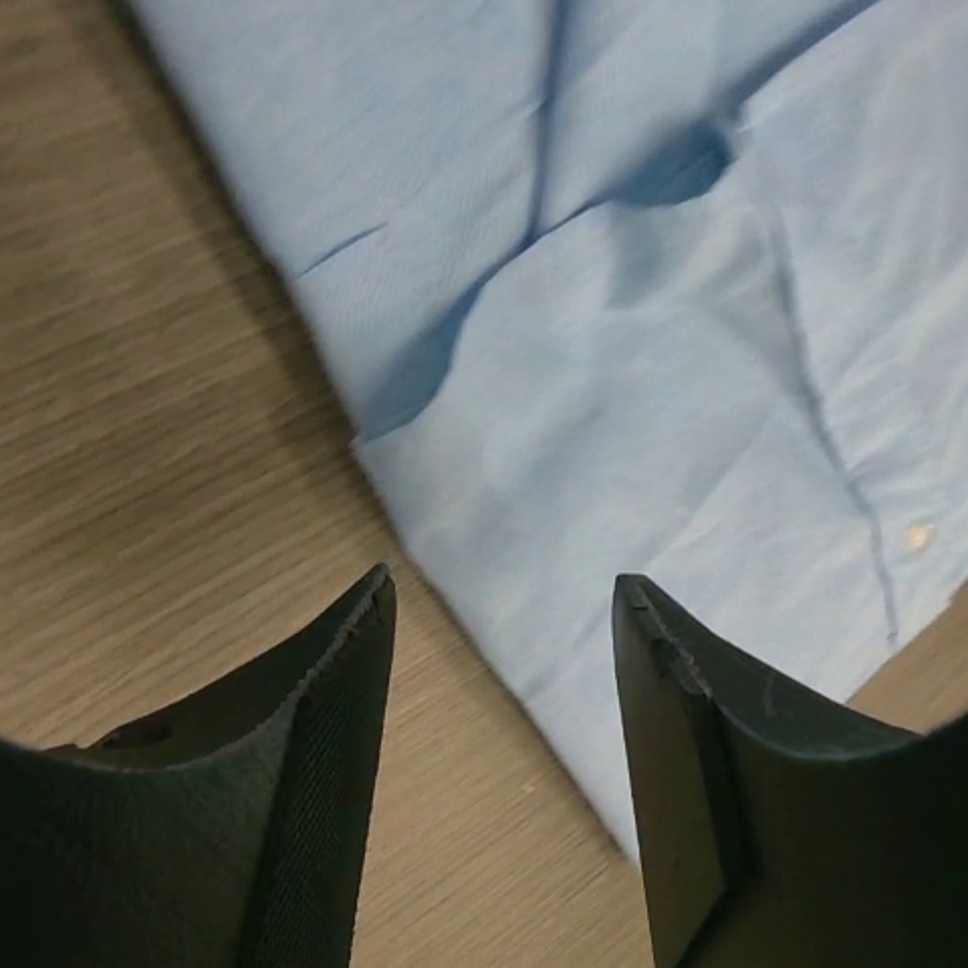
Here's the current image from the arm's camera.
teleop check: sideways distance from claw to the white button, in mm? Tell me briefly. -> Approximately 131mm right.
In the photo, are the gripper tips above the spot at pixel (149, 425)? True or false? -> False.
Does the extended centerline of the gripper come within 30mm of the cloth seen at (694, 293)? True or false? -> false
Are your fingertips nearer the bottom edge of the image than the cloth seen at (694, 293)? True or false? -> True.
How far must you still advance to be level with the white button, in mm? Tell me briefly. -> Something like 68mm.
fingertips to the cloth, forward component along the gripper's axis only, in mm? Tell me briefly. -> About 78mm.
